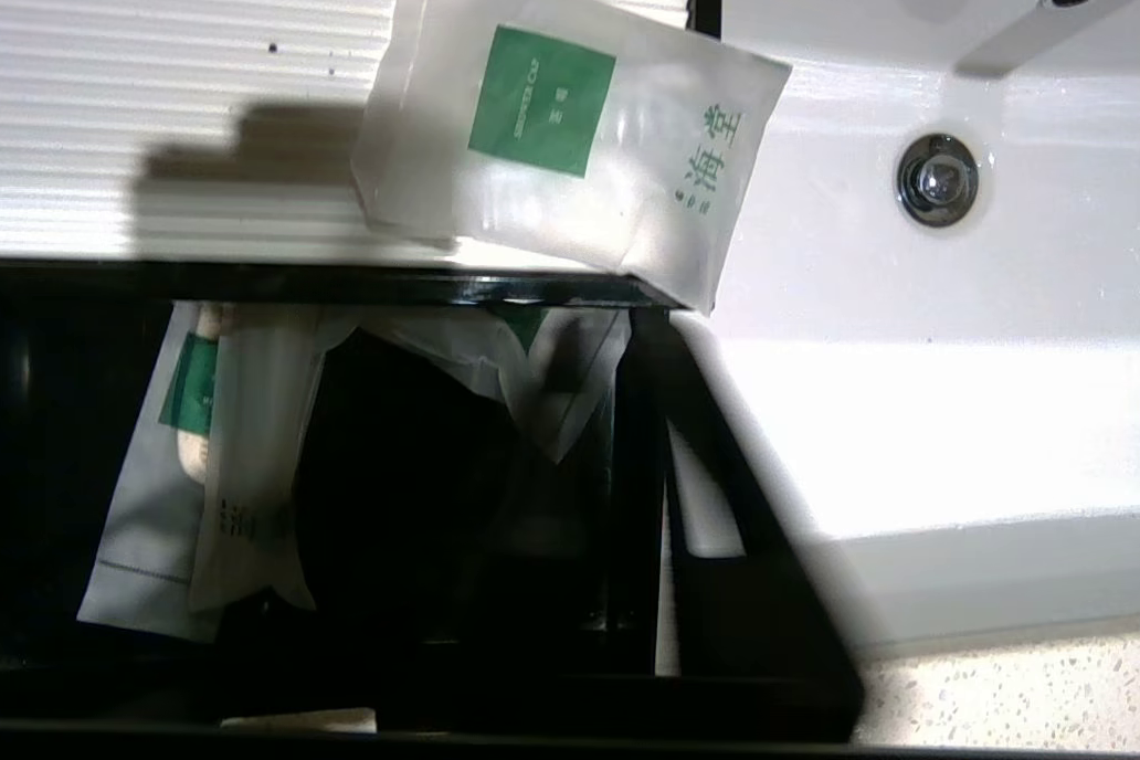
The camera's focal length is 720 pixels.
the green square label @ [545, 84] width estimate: 3.1 cm
